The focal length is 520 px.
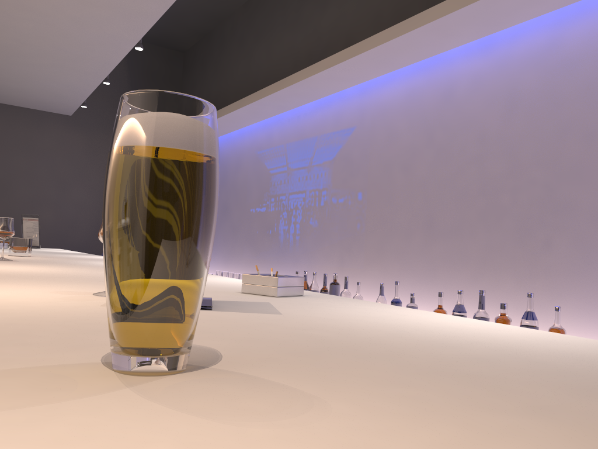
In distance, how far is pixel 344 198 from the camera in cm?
402

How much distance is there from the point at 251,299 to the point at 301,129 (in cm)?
356

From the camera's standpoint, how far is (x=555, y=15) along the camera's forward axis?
2.65 m

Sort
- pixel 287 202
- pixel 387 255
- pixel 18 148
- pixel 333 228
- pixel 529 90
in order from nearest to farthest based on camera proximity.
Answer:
pixel 529 90, pixel 387 255, pixel 333 228, pixel 287 202, pixel 18 148

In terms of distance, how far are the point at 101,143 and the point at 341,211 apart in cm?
422

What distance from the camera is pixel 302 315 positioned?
37.8 inches

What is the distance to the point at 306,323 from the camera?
86 centimetres

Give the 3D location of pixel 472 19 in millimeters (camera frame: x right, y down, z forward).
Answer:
(885, -1042, 2638)

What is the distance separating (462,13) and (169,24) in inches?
194

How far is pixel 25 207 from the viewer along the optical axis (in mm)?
6383

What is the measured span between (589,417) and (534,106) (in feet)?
8.63

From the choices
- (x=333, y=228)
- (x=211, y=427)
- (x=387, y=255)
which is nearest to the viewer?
(x=211, y=427)

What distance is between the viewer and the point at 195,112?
0.46m

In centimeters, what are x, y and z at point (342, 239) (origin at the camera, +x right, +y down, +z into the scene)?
(34, 11, 400)

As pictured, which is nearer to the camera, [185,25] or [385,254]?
[385,254]

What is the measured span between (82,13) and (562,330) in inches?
125

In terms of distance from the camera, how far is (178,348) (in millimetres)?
463

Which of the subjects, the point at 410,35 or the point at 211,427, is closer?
the point at 211,427

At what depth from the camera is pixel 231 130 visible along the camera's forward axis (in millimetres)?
5417

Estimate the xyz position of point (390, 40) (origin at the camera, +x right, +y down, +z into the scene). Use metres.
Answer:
(0.52, -1.05, 2.95)

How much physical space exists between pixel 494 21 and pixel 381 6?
4.53 ft

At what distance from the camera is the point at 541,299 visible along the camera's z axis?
259cm

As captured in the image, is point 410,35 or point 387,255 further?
point 387,255
